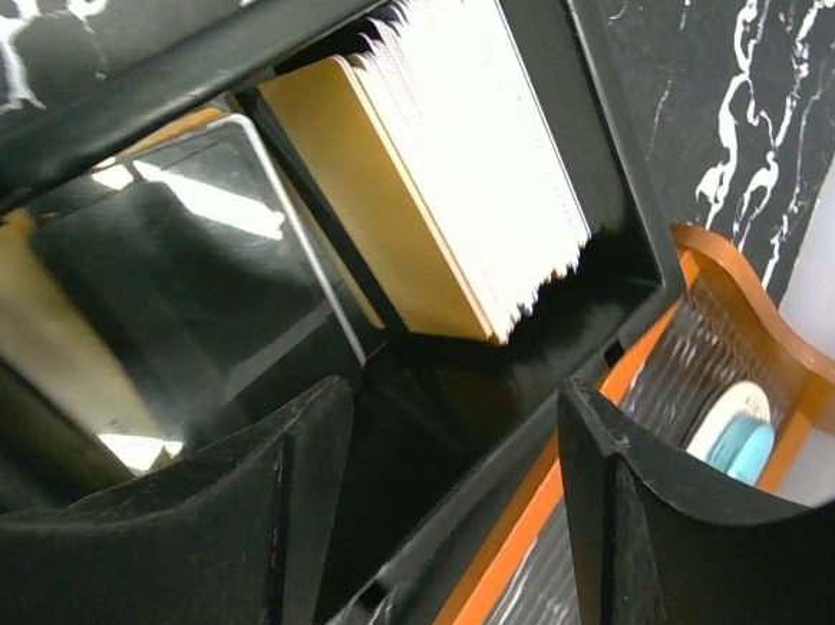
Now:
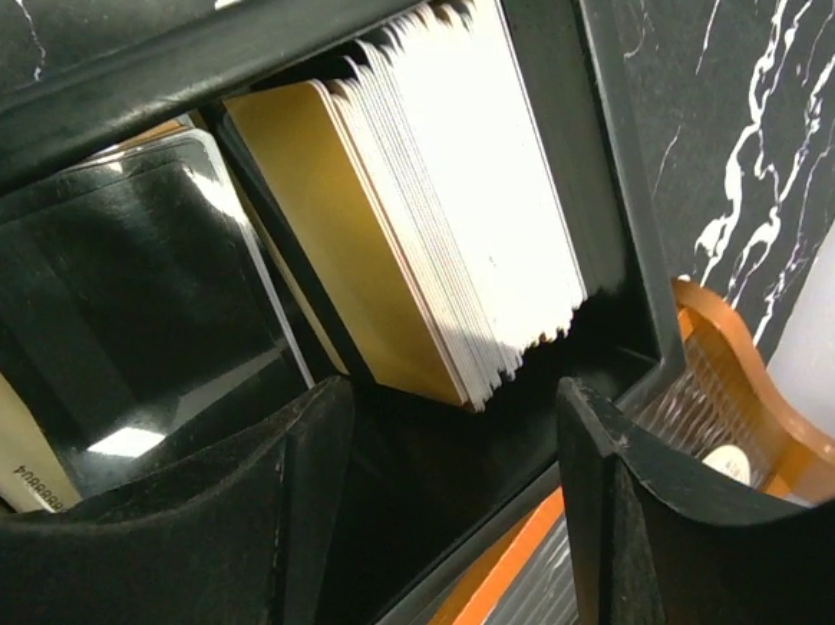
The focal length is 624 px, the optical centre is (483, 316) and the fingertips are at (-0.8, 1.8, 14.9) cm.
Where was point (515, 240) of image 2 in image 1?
[521, 188]
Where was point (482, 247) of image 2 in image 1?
[491, 195]
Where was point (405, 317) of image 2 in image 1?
[431, 270]
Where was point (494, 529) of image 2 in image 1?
[524, 439]
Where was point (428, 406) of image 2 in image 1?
[456, 344]
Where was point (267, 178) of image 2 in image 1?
[299, 151]
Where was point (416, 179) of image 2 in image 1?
[430, 137]
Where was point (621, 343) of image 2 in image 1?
[626, 273]
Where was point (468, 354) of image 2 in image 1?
[491, 295]
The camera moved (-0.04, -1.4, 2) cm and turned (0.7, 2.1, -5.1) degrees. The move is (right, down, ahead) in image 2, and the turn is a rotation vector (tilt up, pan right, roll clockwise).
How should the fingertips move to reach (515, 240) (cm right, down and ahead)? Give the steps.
Same point in image 1: (521, 188)
Lens distortion: small
With the camera's turn undone = (521, 188) rotated by (-0.7, -2.1, 5.1) degrees = (509, 199)
Parallax in y = 199 − 240 = -41 px
Pixels from centre = 199 − 316 = -117 px
Depth = (focal length × move down − pixels from centre × move ahead) / parallax = (624 × (-1.4) − (-117) × 2) / (-41) = (-873.6 − (-234)) / (-41) = -639.6 / (-41) = 15.6 cm
Right of the camera = (x − centre x) × depth / focal length = (515 − 483) × 15.6 / 624 = 0.8 cm
Down from the camera = (y − centre y) × depth / focal length = (240 − 316) × 15.6 / 624 = -1.9 cm
Offset = (right, down, depth) − fingertips = (0.8, -1.9, 15.6) − (-0.8, 1.8, 14.9) = (1.6, -3.7, 0.7) cm
Between the fingers? no
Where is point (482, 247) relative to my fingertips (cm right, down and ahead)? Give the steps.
Same point in image 1: (491, 195)
Lens distortion: small
With the camera's turn undone = (491, 195) rotated by (-0.7, -2.1, 5.1) degrees = (479, 203)
Parallax in y = 203 − 247 = -44 px
Pixels from centre = 203 − 316 = -113 px
Depth = (focal length × move down − pixels from centre × move ahead) / parallax = (624 × (-1.4) − (-113) × 2) / (-44) = (-873.6 − (-226)) / (-44) = -647.6 / (-44) = 14.7 cm
Right of the camera = (x − centre x) × depth / focal length = (482 − 483) × 14.7 / 624 = 0.0 cm
Down from the camera = (y − centre y) × depth / focal length = (247 − 316) × 14.7 / 624 = -1.6 cm
Offset = (right, down, depth) − fingertips = (0.0, -1.6, 14.7) − (-0.8, 1.8, 14.9) = (0.8, -3.4, -0.2) cm
Between the fingers? no
